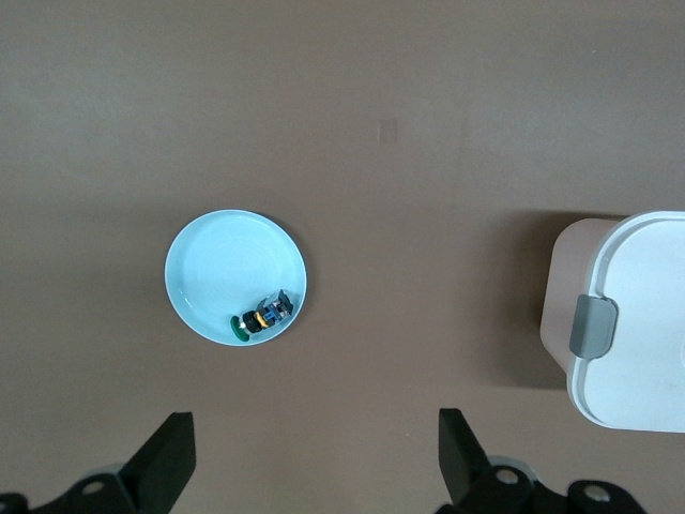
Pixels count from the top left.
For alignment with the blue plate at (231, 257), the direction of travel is left.
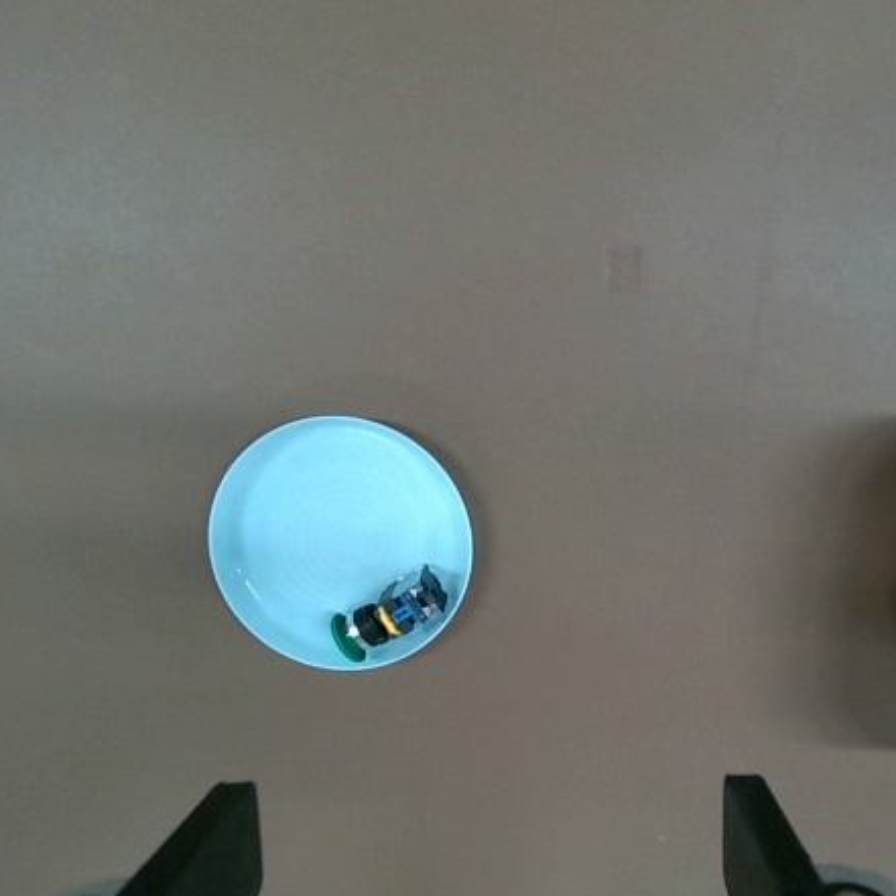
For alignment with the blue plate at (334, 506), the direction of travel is left.
